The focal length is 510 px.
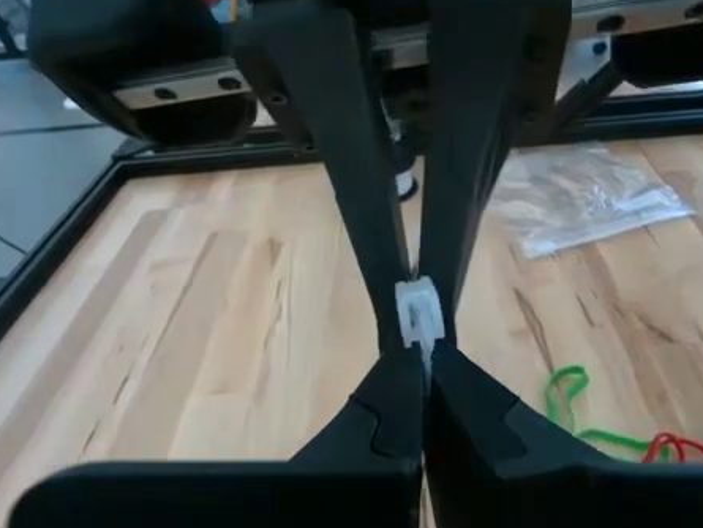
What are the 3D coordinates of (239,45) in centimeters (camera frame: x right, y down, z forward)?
(-2.5, -5.0, 11.8)

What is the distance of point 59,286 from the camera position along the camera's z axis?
0.473 meters

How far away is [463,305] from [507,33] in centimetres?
29.7

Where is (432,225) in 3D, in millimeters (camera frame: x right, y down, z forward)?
(17, -8, 110)

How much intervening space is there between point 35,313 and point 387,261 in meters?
0.440

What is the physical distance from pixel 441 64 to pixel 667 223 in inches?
16.01

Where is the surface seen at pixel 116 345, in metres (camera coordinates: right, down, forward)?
(-0.182, 0.063, 0.403)

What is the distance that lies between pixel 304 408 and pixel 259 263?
167 mm

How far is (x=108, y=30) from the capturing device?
0.409ft

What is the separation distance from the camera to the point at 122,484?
0.111 feet

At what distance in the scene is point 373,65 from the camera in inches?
5.03

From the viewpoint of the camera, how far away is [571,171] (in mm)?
506

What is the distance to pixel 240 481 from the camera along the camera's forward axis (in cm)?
3.4

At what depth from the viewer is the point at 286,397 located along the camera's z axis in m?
0.343

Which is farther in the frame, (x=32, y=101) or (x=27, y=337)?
(x=32, y=101)

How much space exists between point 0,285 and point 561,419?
46.3cm

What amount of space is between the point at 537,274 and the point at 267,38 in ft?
1.101

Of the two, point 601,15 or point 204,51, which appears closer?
point 601,15

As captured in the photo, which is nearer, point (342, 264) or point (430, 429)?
point (430, 429)

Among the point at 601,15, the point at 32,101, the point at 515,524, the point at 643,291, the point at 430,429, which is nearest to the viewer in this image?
the point at 515,524

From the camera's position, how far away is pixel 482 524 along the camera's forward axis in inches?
2.35

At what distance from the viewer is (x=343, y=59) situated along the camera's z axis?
0.372 feet

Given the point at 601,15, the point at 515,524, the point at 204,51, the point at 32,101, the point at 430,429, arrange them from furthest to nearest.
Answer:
the point at 32,101 → the point at 204,51 → the point at 601,15 → the point at 430,429 → the point at 515,524
